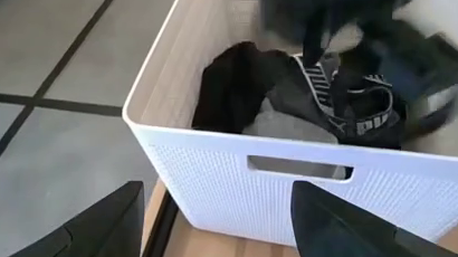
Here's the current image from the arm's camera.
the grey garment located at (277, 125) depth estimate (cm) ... 43
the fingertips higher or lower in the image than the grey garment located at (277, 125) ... lower
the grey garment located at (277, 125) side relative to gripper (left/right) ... right
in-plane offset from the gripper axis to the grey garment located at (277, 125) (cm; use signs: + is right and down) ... (9, 8)
